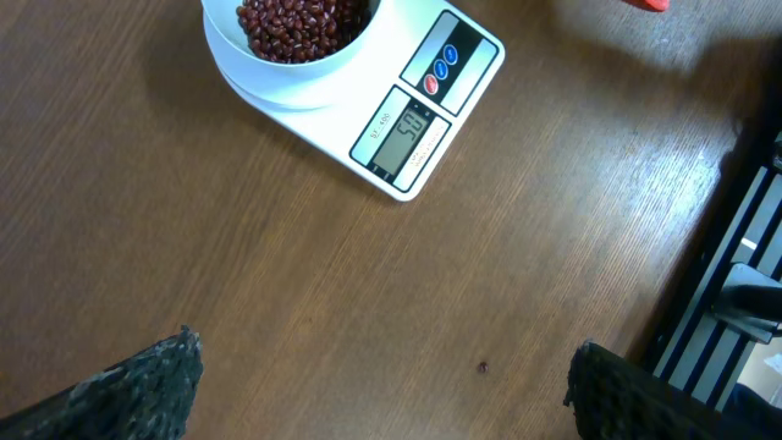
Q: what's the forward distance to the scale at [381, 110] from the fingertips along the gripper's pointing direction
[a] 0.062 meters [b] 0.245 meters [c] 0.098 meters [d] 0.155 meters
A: b
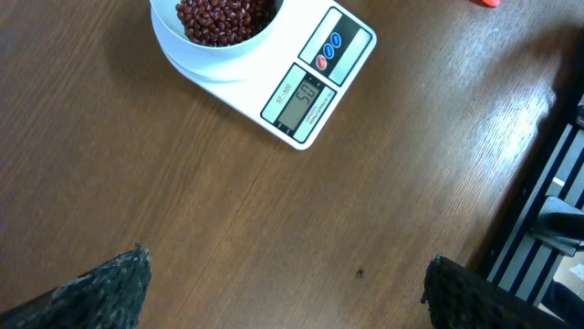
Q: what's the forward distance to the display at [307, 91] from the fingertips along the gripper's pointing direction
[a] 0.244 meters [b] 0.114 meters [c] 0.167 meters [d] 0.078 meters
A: a
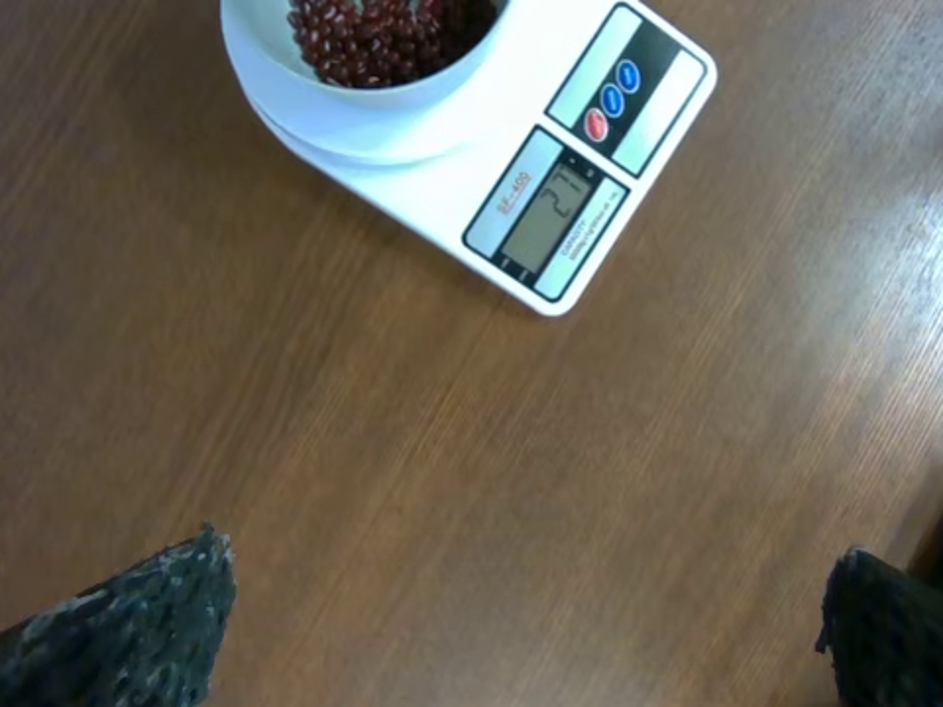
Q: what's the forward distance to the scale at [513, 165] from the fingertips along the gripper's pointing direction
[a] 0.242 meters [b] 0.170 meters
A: a
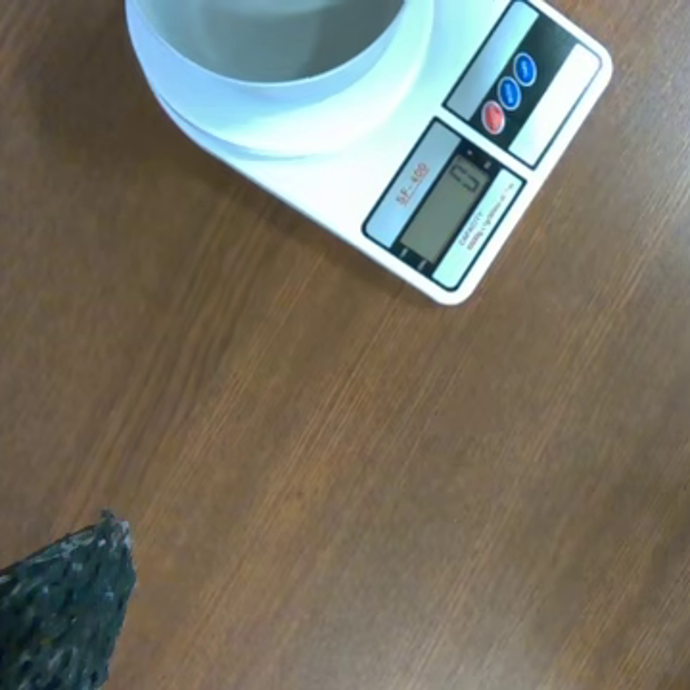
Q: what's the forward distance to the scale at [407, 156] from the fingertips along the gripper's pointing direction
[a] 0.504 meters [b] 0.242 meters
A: b
